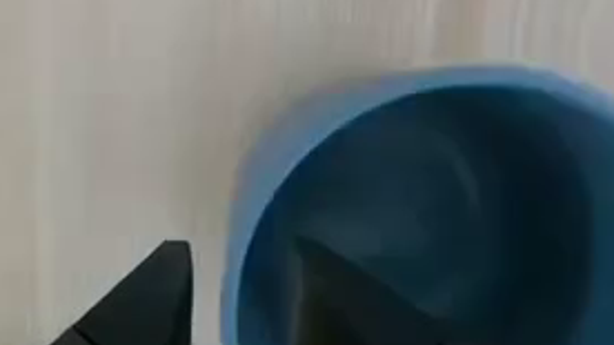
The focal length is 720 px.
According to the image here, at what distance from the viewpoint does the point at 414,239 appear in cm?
21.2

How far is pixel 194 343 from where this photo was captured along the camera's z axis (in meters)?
0.221

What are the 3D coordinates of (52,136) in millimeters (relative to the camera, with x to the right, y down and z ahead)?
(-77, -11, 208)

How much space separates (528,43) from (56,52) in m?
0.137

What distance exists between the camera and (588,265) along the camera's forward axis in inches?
6.93

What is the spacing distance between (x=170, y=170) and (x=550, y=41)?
0.116 m

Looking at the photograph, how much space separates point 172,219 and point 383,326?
5.78 inches

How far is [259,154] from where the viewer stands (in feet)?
0.661

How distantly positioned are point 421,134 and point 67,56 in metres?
0.105

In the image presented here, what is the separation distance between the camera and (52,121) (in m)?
0.207

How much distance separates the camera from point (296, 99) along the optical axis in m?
0.216

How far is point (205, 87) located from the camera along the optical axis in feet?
0.698

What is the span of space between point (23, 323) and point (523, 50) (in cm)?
17.0

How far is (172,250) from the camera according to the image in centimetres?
9.6

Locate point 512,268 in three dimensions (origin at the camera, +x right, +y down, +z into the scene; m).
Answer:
(0.052, 0.025, 0.201)

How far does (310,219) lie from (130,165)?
56 mm

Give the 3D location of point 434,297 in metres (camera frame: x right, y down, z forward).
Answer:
(0.034, 0.035, 0.213)

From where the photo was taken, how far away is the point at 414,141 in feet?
0.682
